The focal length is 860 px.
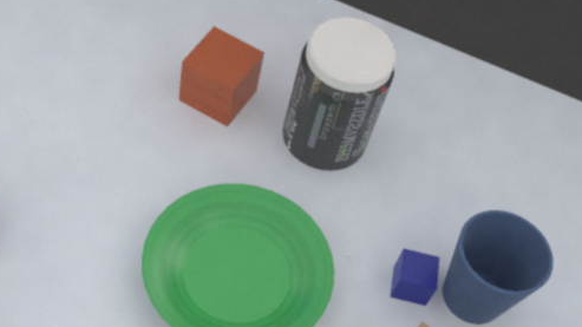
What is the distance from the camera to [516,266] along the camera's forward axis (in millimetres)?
756

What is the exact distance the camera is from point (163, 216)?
747mm

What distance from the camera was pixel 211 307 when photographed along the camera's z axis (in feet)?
2.37

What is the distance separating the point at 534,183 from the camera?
2.833ft

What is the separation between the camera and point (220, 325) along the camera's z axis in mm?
712

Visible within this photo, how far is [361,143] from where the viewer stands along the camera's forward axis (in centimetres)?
80.7

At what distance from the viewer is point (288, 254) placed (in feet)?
2.50

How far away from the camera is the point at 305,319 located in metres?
0.72

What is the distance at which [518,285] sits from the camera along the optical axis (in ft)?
2.46
